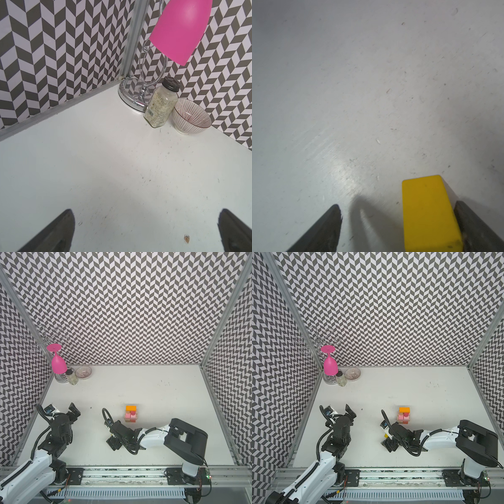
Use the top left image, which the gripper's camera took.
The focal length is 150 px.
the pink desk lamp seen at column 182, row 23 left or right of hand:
right
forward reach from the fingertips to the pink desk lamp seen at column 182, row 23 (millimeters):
213
